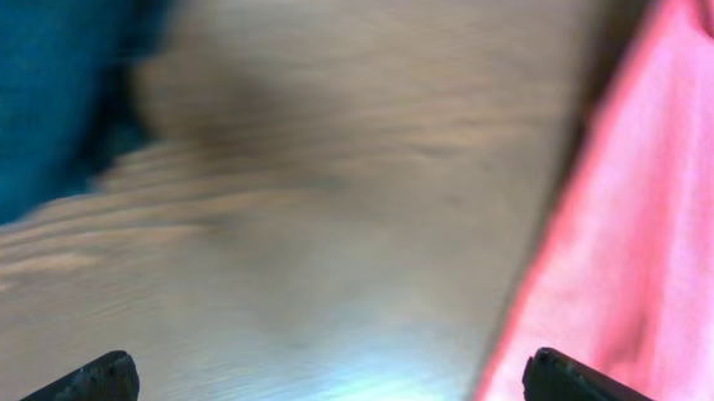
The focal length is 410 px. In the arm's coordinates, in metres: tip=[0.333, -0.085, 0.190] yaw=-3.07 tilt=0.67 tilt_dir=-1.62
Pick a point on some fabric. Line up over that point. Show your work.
Fabric: pixel (32, 122)
Spot straight below the gripper: (303, 330)
Gap right in the image ≈ -0.139 m
Gap up in the image ≈ 0.102 m
Image right, in the arm's axes = (cos(yaw), sin(yaw)) = (cos(-3.07), sin(-3.07)) = (-0.997, -0.072)
Image up, in the arm's axes = (-sin(yaw), cos(yaw)) = (0.072, -0.997)
Move = gap right × image right + gap up × image up = -0.139 × (-0.997, -0.072) + 0.102 × (0.072, -0.997) = (0.146, -0.092) m
New position = tip + move = (0.333, -0.085) + (0.146, -0.092) = (0.479, -0.177) m
Distance to move = √(0.146² + (-0.092)²) = 0.173 m
Lined up before moving (within 0.02 m)? 0.173 ≥ 0.02, so no
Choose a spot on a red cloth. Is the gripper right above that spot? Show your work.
Red cloth: pixel (627, 295)
Spot straight below the gripper: (303, 330)
Gap right in the image ≈ 0.247 m
Gap up in the image ≈ 0.028 m
Image right, in the arm's axes = (cos(yaw), sin(yaw)) = (cos(-3.07), sin(-3.07)) = (-0.997, -0.072)
Image up, in the arm's axes = (-sin(yaw), cos(yaw)) = (0.072, -0.997)
Move = gap right × image right + gap up × image up = 0.247 × (-0.997, -0.072) + 0.028 × (0.072, -0.997) = (-0.244, -0.046) m
New position = tip + move = (0.333, -0.085) + (-0.244, -0.046) = (0.089, -0.131) m
Distance to move = √((-0.244)² + (-0.046)²) = 0.248 m
Lined up (within 0.02 m)? 0.248 ≥ 0.02, so no
